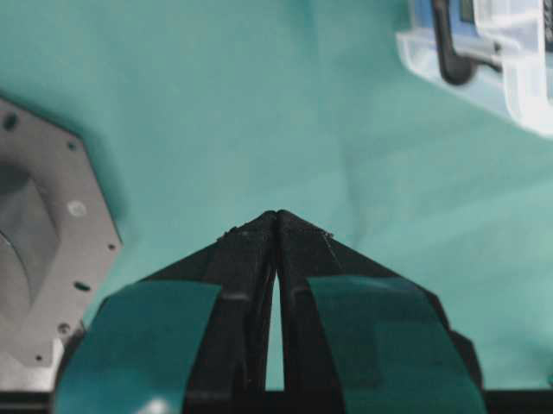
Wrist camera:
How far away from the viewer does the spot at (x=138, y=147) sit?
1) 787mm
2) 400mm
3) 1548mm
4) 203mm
2
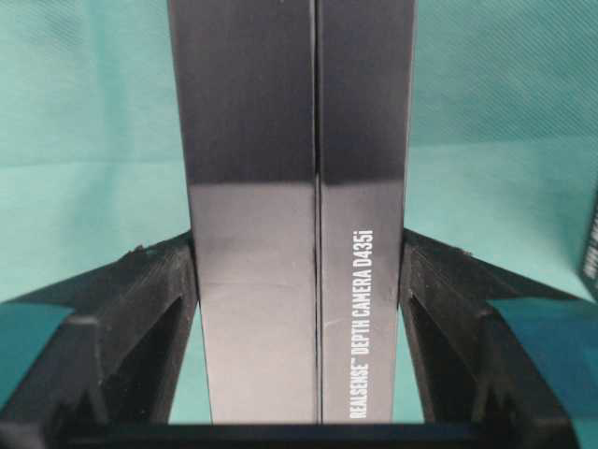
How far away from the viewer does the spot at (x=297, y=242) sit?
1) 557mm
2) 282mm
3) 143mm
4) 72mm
3
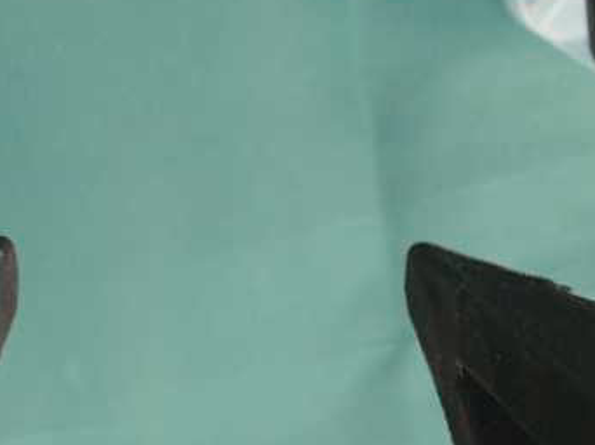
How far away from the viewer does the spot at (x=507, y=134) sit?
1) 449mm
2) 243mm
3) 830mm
1
